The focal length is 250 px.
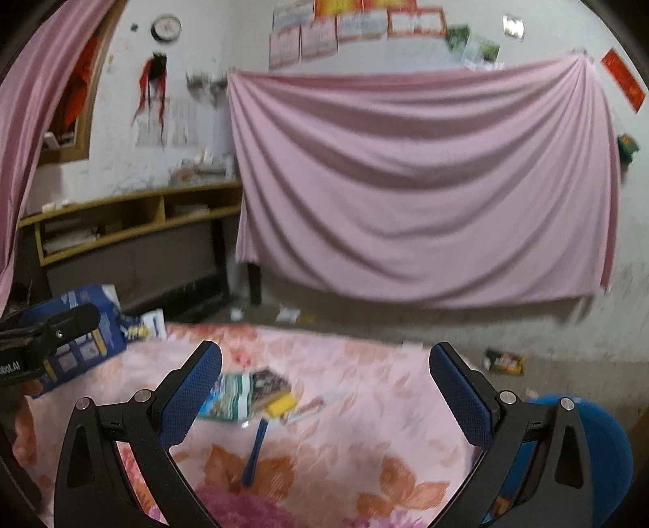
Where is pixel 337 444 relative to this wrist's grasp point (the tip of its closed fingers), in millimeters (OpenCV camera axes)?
(12, 107, 41)

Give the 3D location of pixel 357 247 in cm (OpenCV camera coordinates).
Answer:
(14.0, -9.0, 96.0)

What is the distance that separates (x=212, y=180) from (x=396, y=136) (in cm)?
82.0

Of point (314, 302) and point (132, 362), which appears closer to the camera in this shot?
point (132, 362)

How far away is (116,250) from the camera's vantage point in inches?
33.54

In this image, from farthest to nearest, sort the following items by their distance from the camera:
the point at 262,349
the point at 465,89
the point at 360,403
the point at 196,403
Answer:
the point at 465,89, the point at 262,349, the point at 360,403, the point at 196,403

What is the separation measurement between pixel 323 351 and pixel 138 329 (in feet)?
0.830

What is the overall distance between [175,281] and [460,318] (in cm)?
143.3

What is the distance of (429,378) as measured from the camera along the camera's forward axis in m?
0.224

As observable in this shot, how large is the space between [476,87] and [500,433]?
1.057 metres

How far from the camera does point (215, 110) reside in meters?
1.173

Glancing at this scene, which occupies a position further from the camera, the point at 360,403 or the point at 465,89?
the point at 465,89

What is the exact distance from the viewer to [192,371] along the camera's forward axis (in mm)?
78

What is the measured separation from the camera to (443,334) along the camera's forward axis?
1.009 meters

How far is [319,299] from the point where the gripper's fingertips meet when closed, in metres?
1.111

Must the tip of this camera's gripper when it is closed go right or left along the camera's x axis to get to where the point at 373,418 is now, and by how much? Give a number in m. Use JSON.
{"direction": "right", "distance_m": 0.045}

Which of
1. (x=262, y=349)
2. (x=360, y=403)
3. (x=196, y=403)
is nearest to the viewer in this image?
(x=196, y=403)

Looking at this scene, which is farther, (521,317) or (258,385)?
(521,317)

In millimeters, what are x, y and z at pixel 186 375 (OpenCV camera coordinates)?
(-49, 37, 74)

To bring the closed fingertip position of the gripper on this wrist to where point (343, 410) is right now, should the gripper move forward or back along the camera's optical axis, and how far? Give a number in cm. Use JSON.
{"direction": "forward", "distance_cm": 7.8}

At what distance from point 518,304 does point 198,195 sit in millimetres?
1516

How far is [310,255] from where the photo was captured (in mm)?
1041

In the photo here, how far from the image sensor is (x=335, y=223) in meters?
0.977

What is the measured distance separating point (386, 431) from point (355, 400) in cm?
4.9

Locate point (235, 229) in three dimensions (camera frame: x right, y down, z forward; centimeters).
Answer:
(-48.9, -23.3, 135.0)

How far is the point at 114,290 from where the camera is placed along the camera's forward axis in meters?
0.299

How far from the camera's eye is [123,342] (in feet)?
0.799
